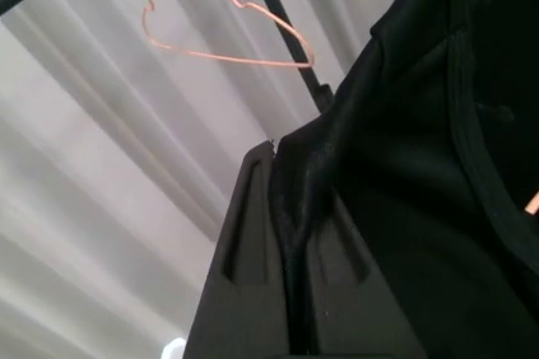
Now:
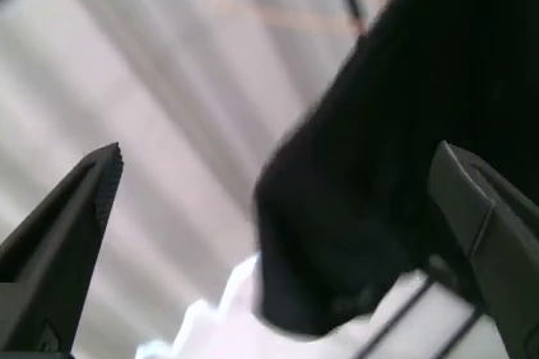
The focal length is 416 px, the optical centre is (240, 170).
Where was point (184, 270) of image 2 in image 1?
[156, 306]
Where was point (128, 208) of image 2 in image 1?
[92, 249]
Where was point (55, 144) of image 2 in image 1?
[11, 191]
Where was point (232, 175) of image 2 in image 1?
[198, 208]
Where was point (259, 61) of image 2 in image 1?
[213, 91]
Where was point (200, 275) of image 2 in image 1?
[174, 309]
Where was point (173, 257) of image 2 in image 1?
[144, 294]
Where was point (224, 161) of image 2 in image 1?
[188, 191]
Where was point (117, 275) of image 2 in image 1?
[87, 319]
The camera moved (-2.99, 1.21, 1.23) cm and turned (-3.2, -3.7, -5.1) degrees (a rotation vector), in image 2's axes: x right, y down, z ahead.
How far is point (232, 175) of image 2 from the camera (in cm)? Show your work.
In image 1: (198, 208)
Lens distortion: small
Corrected for the turn = (198, 208) rotated by (3.2, 3.7, 5.1) degrees = (223, 182)
Disparity in x = 223 - 232 = -9 px, too small to triangulate
Estimated depth ≈ 125.2 cm
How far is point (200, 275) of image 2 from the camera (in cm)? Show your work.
In image 1: (174, 309)
Lens distortion: small
Corrected for the turn = (174, 309) rotated by (3.2, 3.7, 5.1) degrees = (191, 278)
Disparity in x = 191 - 200 = -9 px, too small to triangulate
Estimated depth ≈ 131.1 cm
